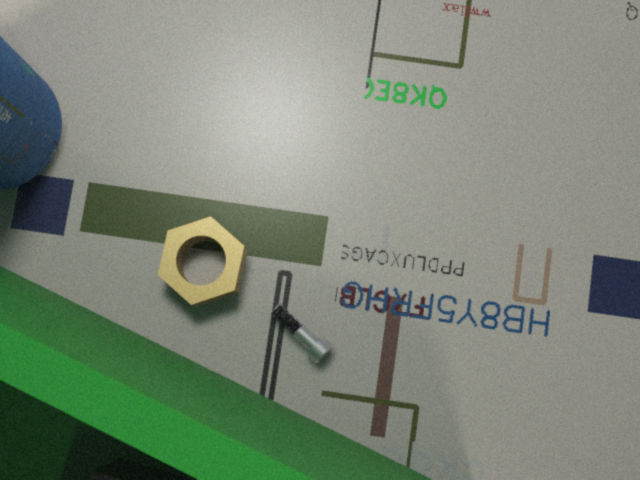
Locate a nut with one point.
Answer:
(181, 246)

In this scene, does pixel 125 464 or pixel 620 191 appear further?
pixel 620 191

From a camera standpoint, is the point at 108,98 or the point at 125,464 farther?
the point at 108,98

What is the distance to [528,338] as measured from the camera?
1.484 ft

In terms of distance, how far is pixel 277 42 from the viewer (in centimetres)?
47.4

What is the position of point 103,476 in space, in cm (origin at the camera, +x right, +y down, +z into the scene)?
(-9.4, 10.3, 38.7)

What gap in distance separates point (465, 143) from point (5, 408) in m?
0.270

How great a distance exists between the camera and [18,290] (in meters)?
0.362

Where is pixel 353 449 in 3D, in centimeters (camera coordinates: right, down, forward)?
(1.5, 9.1, 38.8)

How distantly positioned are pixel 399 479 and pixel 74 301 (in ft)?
0.651

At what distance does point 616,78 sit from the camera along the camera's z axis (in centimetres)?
47.1

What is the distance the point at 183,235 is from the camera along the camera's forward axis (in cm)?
44.0

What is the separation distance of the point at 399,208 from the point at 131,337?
151 millimetres

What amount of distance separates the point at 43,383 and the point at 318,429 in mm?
192

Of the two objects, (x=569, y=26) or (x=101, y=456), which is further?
(x=569, y=26)

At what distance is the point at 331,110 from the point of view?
18.47 inches

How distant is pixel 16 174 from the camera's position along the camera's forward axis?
0.441 meters

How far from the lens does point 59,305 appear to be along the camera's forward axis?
0.388 meters
